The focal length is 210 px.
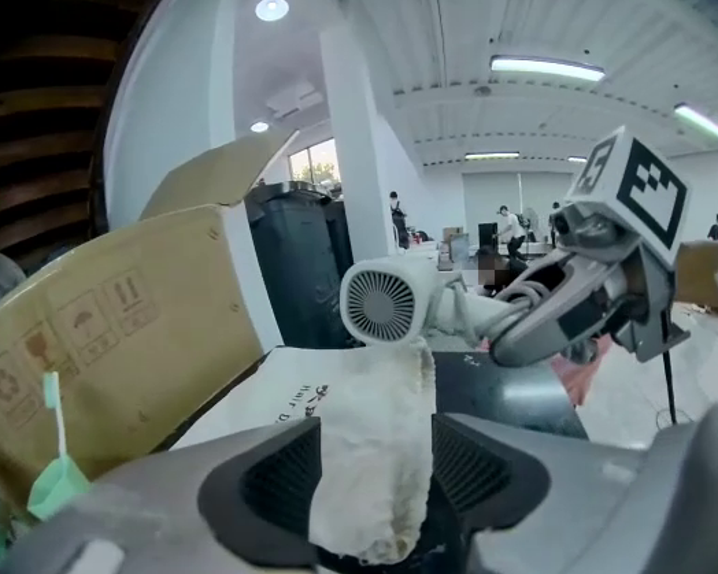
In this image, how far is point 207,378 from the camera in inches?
10.51

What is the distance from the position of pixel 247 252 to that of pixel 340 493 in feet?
2.088

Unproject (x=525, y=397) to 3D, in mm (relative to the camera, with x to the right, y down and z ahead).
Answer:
(187, 120, 170)

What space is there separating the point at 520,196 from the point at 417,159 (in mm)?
2384

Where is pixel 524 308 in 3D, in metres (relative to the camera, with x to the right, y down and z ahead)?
(0.130, 0.014, 0.135)

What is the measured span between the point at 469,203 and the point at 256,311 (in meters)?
4.884

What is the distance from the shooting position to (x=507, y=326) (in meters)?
0.124

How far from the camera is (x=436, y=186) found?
4.397m

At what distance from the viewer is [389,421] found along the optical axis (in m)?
0.171

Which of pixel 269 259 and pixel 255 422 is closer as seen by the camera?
pixel 255 422

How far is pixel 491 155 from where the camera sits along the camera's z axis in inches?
135.34

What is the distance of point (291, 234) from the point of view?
0.845 m

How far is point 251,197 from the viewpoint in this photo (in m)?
0.752

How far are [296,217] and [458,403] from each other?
2.941 ft

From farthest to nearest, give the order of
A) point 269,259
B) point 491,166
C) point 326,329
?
point 491,166, point 326,329, point 269,259

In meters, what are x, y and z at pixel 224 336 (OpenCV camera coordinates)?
(-0.222, 0.076, 0.300)

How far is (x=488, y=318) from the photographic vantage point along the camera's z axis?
0.453ft

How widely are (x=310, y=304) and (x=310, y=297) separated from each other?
0.031 metres

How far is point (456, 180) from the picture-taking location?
4.183 m

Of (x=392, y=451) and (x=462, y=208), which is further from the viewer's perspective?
(x=462, y=208)

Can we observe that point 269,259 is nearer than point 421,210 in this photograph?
Yes

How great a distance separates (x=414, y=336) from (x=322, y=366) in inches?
7.66

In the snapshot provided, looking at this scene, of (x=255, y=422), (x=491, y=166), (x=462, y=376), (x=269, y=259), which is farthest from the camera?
(x=491, y=166)
